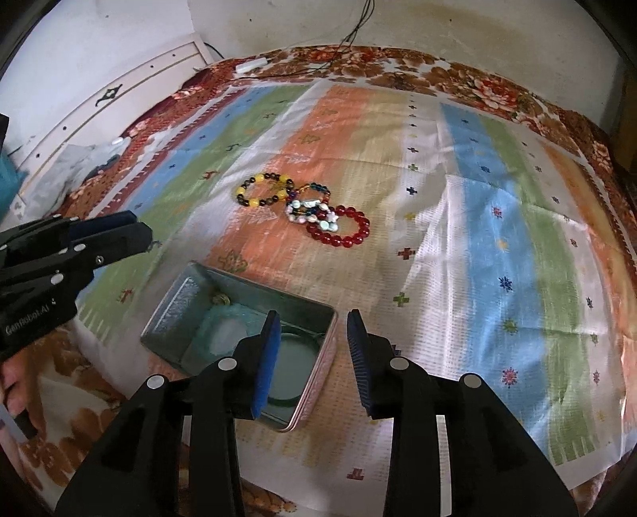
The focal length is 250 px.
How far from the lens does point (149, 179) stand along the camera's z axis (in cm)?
41.5

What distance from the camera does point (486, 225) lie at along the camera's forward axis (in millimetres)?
278

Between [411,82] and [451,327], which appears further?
[411,82]

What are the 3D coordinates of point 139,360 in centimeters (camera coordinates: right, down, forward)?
(-20.3, 11.3, 20.6)

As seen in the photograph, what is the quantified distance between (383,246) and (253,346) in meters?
0.219

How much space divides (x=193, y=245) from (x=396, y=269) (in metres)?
0.253

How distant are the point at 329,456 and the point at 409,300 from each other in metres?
0.164

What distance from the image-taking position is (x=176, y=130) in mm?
543

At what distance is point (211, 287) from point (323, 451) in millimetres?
186

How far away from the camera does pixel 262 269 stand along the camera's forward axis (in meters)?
0.269

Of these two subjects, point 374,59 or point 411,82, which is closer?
point 411,82

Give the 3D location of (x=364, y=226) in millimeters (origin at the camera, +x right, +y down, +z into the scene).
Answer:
(56, -42, 292)

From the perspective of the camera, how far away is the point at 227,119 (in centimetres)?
52.5

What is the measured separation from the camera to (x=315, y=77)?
0.666 meters

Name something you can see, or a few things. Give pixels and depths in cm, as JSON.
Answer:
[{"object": "striped bedspread", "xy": [458, 246], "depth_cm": 26.8}, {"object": "tin", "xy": [322, 360], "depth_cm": 15.3}]

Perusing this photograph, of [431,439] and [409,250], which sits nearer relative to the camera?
[431,439]

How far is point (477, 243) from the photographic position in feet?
0.874

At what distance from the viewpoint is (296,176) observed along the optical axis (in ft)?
1.186
